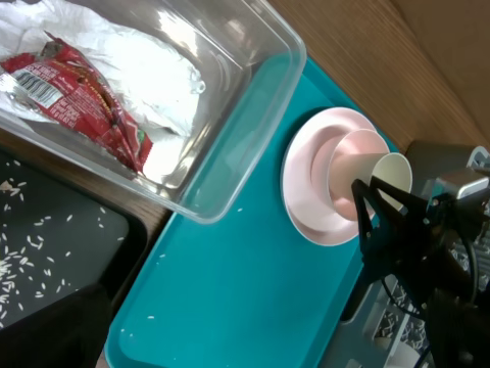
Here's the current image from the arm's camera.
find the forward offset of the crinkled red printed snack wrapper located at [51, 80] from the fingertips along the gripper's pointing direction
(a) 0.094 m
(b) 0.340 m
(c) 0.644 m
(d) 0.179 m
d
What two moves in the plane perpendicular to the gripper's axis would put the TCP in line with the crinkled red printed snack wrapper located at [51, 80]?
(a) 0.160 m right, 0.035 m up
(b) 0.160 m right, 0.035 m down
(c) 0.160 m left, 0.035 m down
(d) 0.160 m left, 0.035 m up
d
